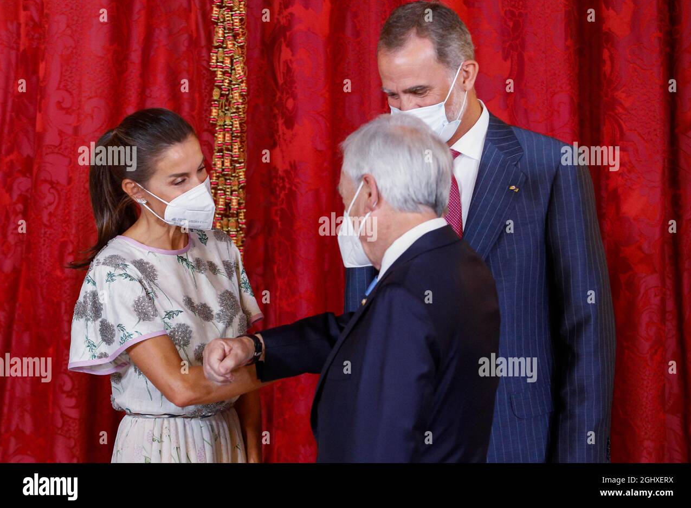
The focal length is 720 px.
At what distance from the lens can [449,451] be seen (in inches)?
48.5

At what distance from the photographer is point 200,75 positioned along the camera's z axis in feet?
8.41

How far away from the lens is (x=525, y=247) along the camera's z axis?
5.62 ft

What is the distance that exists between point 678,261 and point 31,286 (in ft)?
7.43

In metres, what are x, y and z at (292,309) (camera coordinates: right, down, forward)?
(-0.18, 0.19, 2.52)

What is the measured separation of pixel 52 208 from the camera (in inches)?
96.6

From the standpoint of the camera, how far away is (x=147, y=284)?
5.68 ft

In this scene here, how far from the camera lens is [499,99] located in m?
2.50

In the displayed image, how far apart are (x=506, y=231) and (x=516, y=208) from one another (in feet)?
0.20

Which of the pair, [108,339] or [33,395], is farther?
[33,395]

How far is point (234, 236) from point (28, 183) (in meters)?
0.77

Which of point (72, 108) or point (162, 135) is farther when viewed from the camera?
point (72, 108)

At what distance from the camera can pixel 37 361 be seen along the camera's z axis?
8.09 feet

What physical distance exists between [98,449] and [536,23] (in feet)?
6.97

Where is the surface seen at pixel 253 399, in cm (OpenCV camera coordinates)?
(-26, 40, 200)

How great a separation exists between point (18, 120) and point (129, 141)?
0.97 meters

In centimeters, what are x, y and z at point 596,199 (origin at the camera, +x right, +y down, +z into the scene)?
(90, -20, 258)

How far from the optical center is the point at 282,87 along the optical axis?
8.27 feet

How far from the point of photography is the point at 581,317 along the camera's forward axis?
1.70 metres

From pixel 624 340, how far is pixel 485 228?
3.49ft

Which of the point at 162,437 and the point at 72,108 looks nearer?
the point at 162,437
